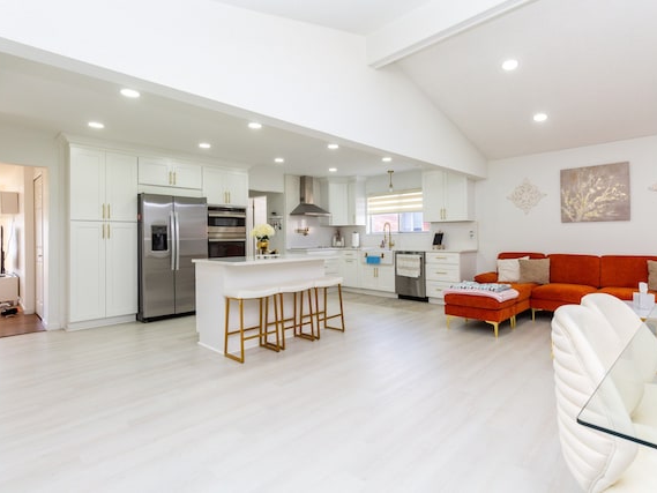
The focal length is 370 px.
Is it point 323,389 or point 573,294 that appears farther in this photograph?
point 573,294

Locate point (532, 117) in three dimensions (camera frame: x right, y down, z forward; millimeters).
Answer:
(2553, -1614, 4550)

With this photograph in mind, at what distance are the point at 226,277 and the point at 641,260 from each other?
16.0ft

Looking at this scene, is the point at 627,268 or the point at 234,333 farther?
the point at 627,268

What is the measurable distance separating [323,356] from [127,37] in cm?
286

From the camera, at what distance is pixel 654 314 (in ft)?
7.13

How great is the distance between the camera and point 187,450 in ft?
6.55

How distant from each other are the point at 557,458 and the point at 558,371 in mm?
1035

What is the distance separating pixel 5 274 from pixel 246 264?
6.17 m

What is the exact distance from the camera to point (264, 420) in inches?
90.9

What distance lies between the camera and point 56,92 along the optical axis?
11.0ft

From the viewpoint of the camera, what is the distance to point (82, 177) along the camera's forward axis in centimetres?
471

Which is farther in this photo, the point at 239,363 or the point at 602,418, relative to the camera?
the point at 239,363

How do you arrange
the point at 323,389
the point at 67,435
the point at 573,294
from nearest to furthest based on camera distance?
1. the point at 67,435
2. the point at 323,389
3. the point at 573,294

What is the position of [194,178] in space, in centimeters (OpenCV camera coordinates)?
(-204, -104, 571)

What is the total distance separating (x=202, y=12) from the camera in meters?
2.47

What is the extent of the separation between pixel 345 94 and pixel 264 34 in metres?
0.89

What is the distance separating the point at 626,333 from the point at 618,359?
1.50ft

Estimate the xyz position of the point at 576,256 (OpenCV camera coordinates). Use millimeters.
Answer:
(3361, 141, 4915)

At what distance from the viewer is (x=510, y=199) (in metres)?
5.80

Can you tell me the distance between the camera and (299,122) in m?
3.02

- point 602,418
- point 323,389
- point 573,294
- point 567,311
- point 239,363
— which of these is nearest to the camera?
point 602,418

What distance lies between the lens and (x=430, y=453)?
1913mm
